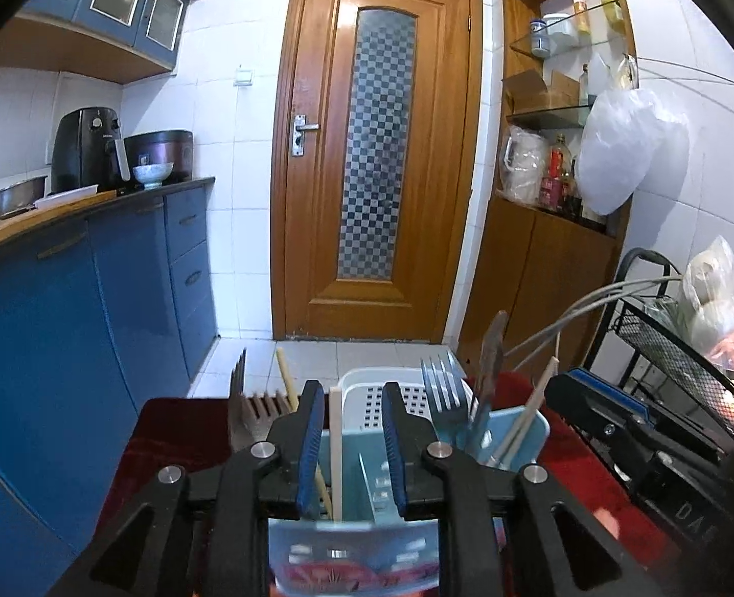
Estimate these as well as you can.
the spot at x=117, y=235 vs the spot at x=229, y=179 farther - the spot at x=229, y=179
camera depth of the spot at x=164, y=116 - 101.1 centimetres
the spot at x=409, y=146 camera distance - 123.1 centimetres
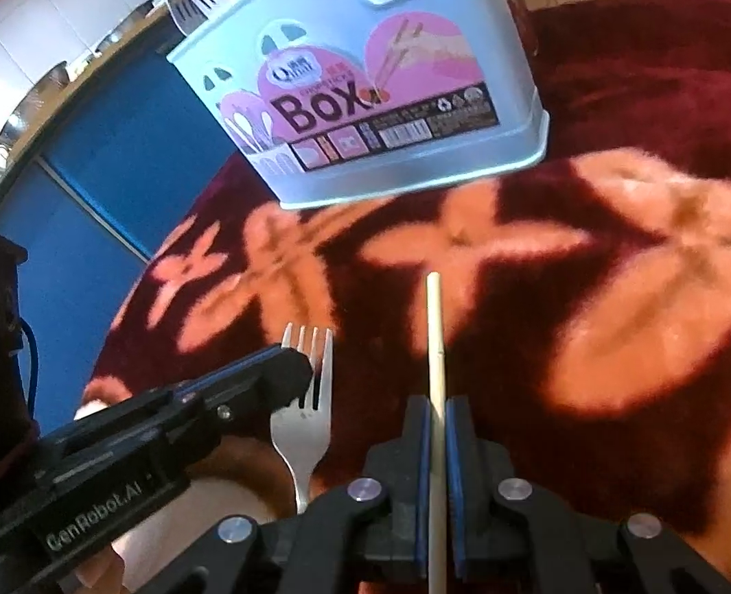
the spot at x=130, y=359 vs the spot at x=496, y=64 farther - the spot at x=130, y=359
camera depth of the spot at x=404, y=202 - 22.1 centimetres
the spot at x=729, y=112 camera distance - 14.4 centimetres
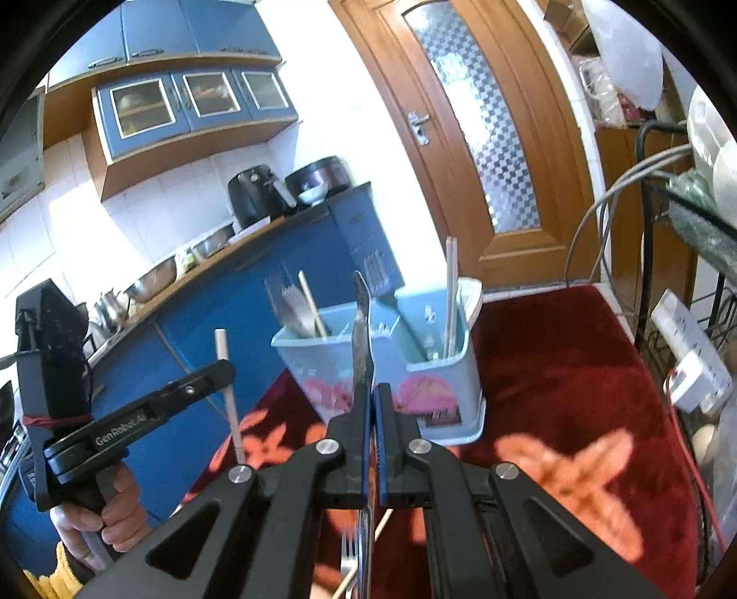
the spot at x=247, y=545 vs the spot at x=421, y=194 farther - the spot at x=421, y=194
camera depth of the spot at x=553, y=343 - 30.7 centimetres
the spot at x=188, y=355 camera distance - 62.9 centimetres
